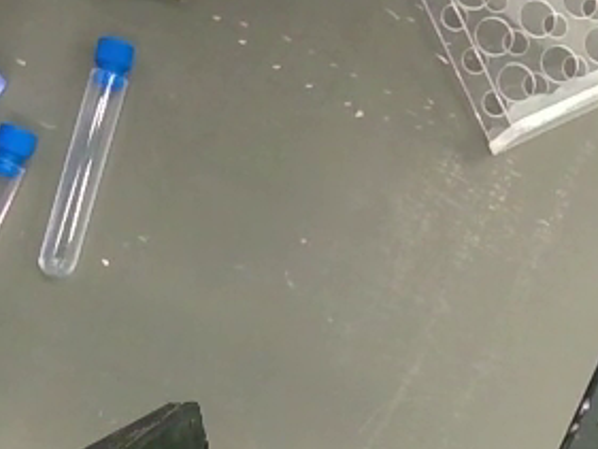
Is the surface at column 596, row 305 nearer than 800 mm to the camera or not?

Yes.

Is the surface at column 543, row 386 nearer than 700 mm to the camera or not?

Yes.

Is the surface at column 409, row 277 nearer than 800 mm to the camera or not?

Yes.

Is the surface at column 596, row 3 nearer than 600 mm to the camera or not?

Yes.

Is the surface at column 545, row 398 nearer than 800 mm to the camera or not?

Yes.

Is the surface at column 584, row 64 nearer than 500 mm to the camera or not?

Yes.

